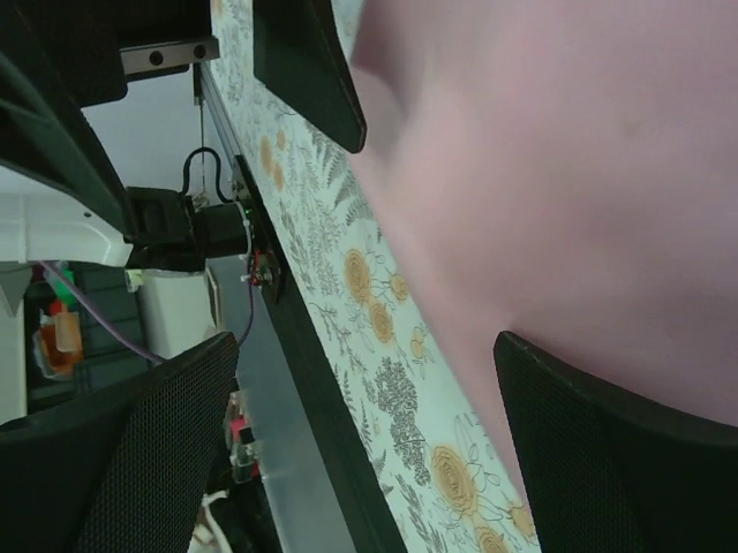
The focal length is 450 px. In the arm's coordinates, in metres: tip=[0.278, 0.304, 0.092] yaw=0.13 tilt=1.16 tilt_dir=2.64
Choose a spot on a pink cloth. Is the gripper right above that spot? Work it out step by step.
Pink cloth: at (547, 167)
Where the gripper would land: (492, 311)
Offset right in the picture ≈ 0.018 m
Offset up in the picture ≈ 0.055 m
Picture right, in the arm's axes = (cos(yaw), sin(yaw)) = (cos(0.13), sin(0.13)) = (0.992, 0.130)
Picture up, in the arm's axes = (-sin(yaw), cos(yaw)) = (-0.130, 0.992)
Move = offset right × picture right + offset up × picture up = 0.018 × (0.992, 0.130) + 0.055 × (-0.130, 0.992) = (0.011, 0.057) m
Goal = tip + move = (0.278, 0.304) + (0.011, 0.057) = (0.289, 0.361) m
Distance to move = √(0.011² + 0.057²) = 0.058 m
Lined up (within 0.02 m)? 0.058 ≥ 0.02, so no
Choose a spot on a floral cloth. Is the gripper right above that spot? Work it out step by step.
Floral cloth: at (450, 492)
Where the gripper would land: (492, 311)
Offset right in the picture ≈ -0.048 m
Offset up in the picture ≈ -0.135 m
Picture right, in the arm's axes = (cos(yaw), sin(yaw)) = (cos(0.13), sin(0.13)) = (0.992, 0.130)
Picture up, in the arm's axes = (-sin(yaw), cos(yaw)) = (-0.130, 0.992)
Move = offset right × picture right + offset up × picture up = -0.048 × (0.992, 0.130) + (-0.135) × (-0.130, 0.992) = (-0.030, -0.140) m
Goal = tip + move = (0.278, 0.304) + (-0.030, -0.140) = (0.248, 0.164) m
Distance to move = √((-0.030)² + (-0.140)²) = 0.143 m
Lined up (within 0.02 m)? 0.143 ≥ 0.02, so no
